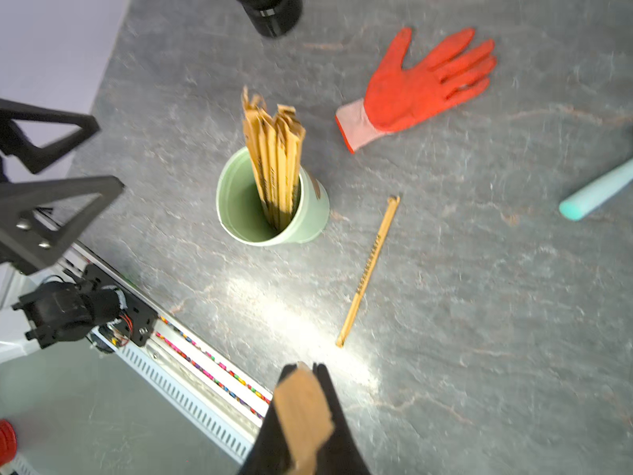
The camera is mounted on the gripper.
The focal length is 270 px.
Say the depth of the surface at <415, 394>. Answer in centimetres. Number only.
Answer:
40.2
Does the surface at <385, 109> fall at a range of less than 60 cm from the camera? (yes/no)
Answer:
Yes
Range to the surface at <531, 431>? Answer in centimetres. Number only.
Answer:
37.4
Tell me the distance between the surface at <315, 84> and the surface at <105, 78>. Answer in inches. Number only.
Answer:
18.3
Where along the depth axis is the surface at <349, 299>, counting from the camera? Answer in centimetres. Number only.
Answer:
42.2
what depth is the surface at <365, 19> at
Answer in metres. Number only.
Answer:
0.418
